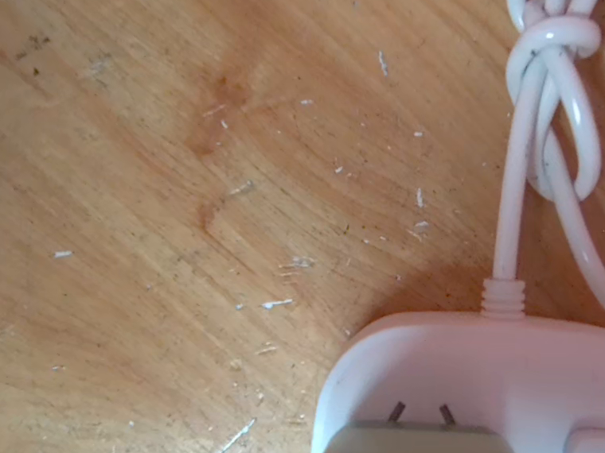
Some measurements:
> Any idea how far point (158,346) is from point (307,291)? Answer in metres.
~0.049m
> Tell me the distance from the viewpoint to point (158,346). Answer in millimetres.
~178mm
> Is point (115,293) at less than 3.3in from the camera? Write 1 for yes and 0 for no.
0
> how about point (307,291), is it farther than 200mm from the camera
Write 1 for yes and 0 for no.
0
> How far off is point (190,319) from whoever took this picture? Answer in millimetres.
~176mm
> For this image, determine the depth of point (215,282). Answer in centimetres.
~17.4cm
